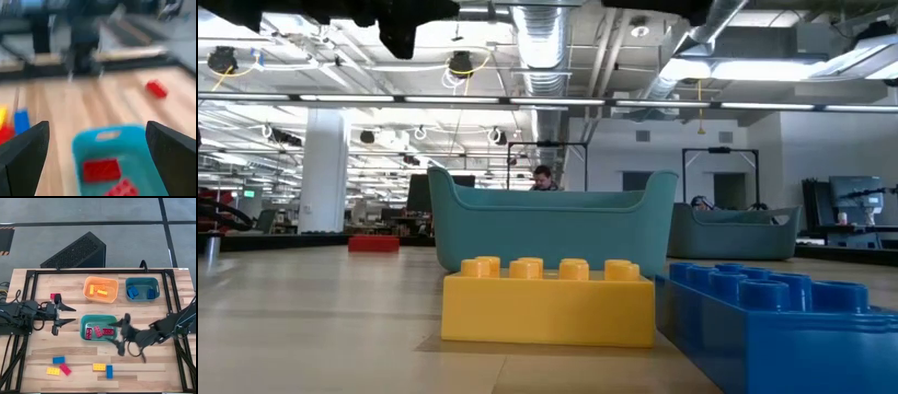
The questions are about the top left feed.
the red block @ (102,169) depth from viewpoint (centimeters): 31.4
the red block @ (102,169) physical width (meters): 0.035
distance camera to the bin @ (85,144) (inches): 12.5
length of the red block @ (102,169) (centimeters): 6.5
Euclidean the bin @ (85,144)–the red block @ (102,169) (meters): 0.053
